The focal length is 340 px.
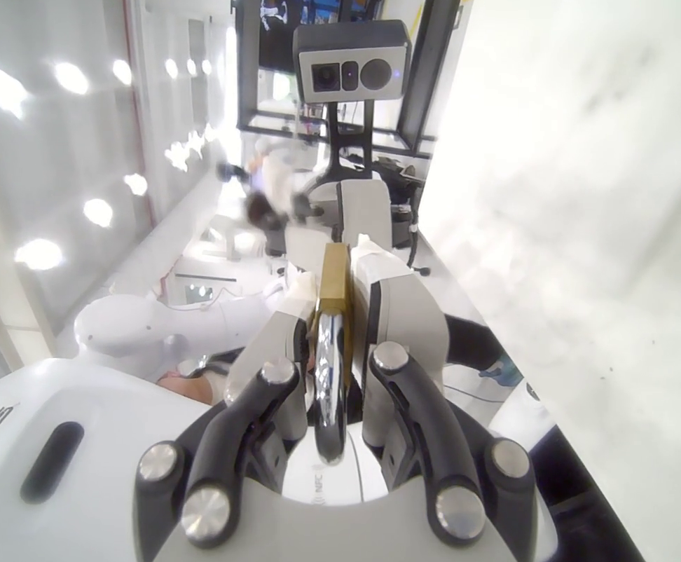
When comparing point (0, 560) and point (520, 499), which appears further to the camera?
point (0, 560)

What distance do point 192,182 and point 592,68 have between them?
6611mm

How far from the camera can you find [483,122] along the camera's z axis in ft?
1.380

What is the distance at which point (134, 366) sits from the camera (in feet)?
1.478

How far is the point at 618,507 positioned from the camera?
0.203 metres

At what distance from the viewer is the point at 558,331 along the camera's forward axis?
27.6cm

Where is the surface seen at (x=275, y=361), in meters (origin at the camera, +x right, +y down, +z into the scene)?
(-0.017, 0.021, 0.086)

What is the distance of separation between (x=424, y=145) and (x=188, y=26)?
17.275 feet

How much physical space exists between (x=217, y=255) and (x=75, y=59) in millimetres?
3156

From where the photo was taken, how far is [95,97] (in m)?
4.297

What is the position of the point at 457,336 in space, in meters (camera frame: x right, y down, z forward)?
(0.366, 0.172, 1.044)

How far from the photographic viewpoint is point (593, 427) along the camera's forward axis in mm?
232

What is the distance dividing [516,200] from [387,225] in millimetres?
214

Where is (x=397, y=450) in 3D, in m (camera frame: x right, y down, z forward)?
(0.014, 0.042, 0.082)

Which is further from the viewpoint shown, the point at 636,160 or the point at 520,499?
the point at 636,160

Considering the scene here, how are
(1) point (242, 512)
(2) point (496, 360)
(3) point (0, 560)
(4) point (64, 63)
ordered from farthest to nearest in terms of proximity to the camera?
(4) point (64, 63), (2) point (496, 360), (3) point (0, 560), (1) point (242, 512)

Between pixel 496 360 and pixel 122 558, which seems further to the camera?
pixel 496 360

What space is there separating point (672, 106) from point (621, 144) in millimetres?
38

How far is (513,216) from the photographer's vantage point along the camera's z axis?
1.141 feet

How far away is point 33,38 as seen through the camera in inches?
135.59

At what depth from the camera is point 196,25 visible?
4.807 metres

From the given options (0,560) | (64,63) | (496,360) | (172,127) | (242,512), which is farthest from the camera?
(172,127)

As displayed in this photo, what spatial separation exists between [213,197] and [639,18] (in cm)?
635.0
